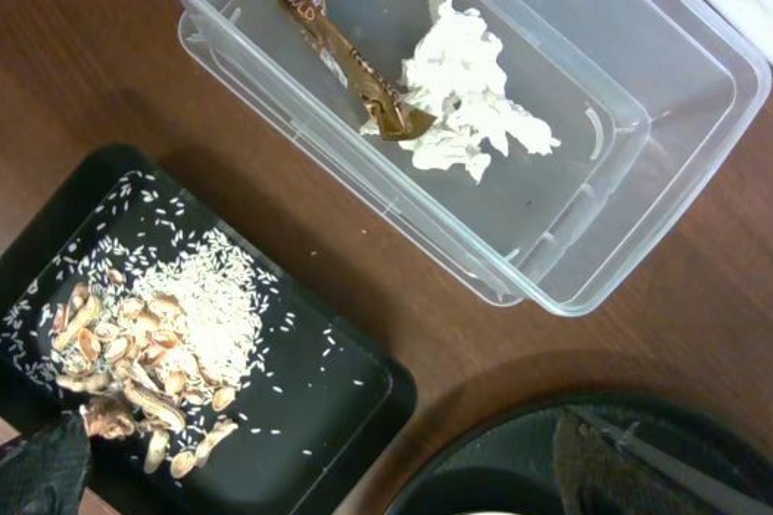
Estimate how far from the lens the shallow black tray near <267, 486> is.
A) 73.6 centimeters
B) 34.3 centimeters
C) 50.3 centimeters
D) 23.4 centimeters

B

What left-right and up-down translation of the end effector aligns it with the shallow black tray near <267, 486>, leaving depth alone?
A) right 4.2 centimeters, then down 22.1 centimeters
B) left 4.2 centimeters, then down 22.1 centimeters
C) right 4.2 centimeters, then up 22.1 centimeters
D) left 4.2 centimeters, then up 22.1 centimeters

B

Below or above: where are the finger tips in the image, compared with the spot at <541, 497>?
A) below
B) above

B

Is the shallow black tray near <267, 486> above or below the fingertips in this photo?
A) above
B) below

B

